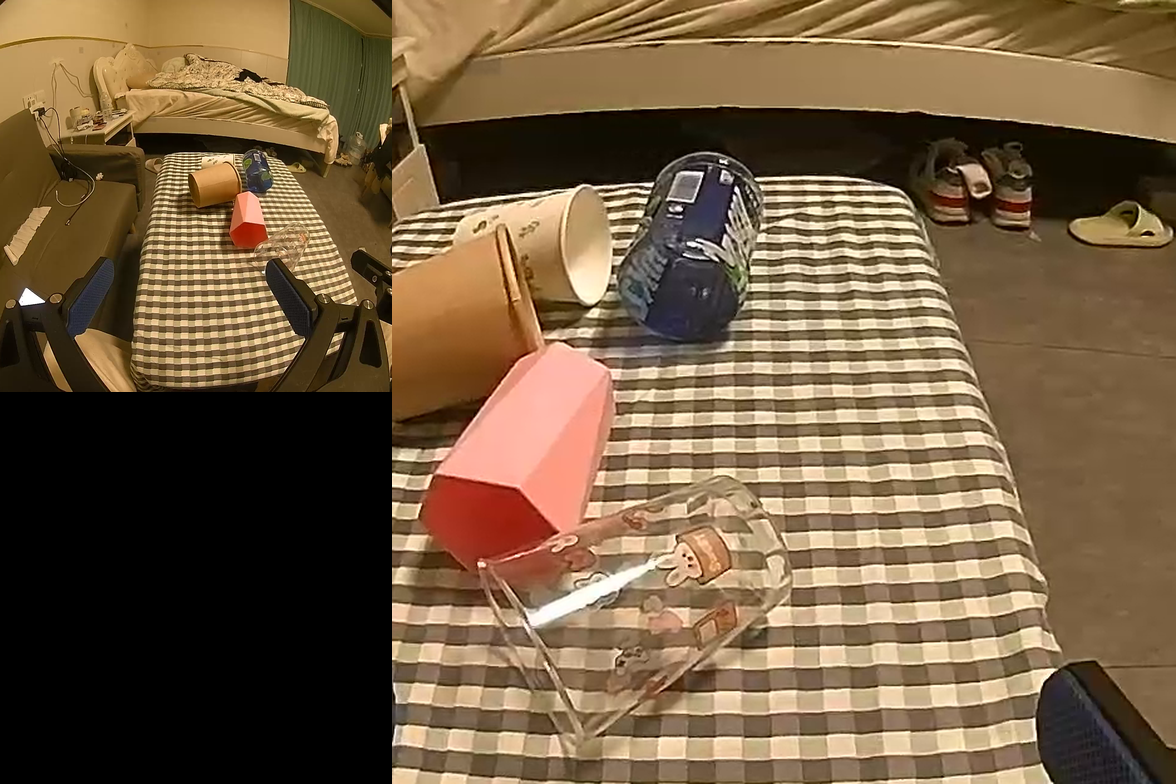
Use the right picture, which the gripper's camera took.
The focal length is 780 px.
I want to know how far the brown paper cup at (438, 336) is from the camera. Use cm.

34.4 centimeters or so.

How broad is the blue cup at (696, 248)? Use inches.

It's about 2.6 inches across.

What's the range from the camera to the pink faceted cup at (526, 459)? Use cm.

The pink faceted cup at (526, 459) sits about 28.7 centimeters away.

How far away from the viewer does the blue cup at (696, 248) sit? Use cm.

It's roughly 38.8 centimeters from the lens.

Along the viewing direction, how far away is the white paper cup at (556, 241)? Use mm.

The white paper cup at (556, 241) sits about 407 millimeters away.

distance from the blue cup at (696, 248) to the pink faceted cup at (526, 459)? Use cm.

About 15.8 centimeters apart.

